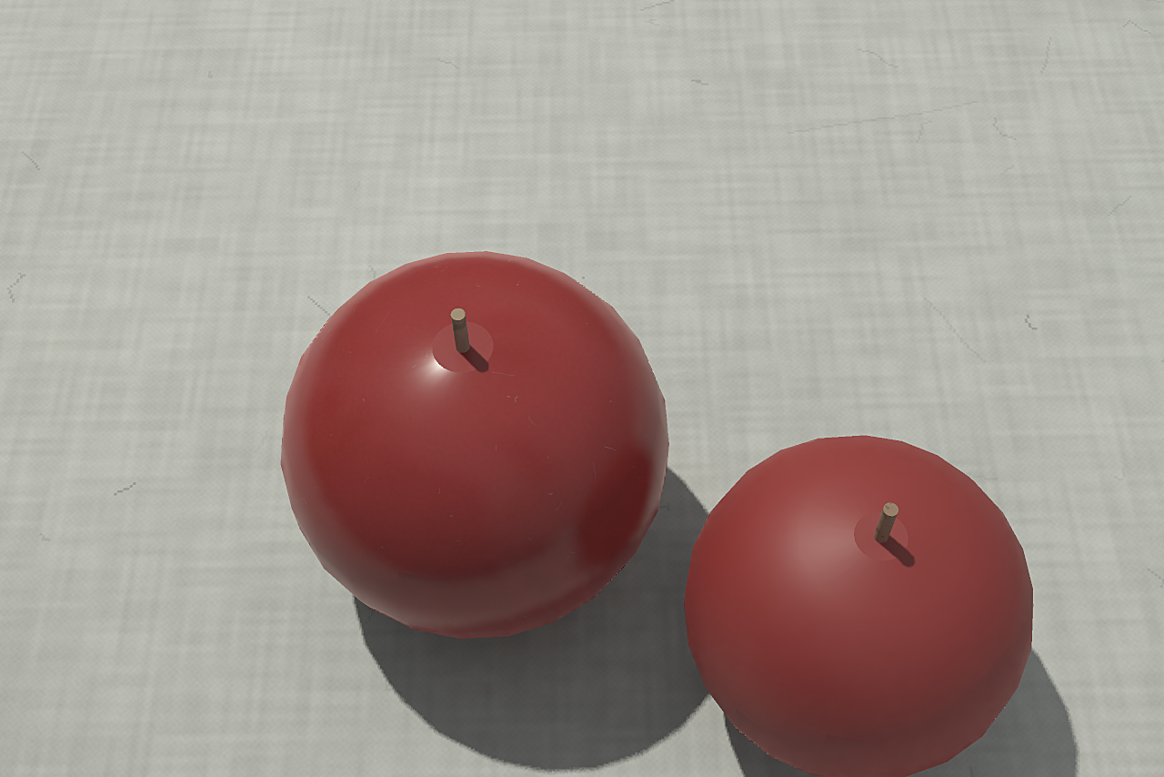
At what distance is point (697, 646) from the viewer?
27.2 cm

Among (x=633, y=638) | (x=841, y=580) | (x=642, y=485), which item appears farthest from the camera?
(x=633, y=638)

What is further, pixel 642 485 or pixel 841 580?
pixel 642 485

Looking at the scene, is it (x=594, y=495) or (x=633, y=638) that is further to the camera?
(x=633, y=638)

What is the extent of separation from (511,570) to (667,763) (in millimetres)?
60

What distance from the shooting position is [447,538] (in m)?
0.258

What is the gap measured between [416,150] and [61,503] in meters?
0.123

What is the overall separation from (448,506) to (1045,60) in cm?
22.5

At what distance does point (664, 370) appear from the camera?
0.342 metres

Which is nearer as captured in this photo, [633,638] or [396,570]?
[396,570]

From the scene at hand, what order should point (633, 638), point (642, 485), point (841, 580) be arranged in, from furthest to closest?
point (633, 638) > point (642, 485) > point (841, 580)

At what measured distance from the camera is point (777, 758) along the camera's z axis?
10.74 inches

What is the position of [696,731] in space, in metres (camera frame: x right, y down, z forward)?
(0.023, 0.069, 0.298)

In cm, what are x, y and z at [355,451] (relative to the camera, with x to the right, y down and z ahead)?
(-4.0, 1.1, 26.1)

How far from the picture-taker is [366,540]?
26.4cm

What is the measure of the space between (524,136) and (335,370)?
0.131 meters

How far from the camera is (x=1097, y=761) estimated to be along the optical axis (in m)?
0.294

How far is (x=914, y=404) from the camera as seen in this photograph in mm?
337

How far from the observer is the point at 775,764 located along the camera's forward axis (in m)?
0.294

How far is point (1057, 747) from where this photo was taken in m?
0.295

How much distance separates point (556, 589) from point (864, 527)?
0.186ft

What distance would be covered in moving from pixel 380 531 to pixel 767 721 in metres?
0.076

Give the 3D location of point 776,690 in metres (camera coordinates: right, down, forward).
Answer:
(0.033, 0.052, 0.256)
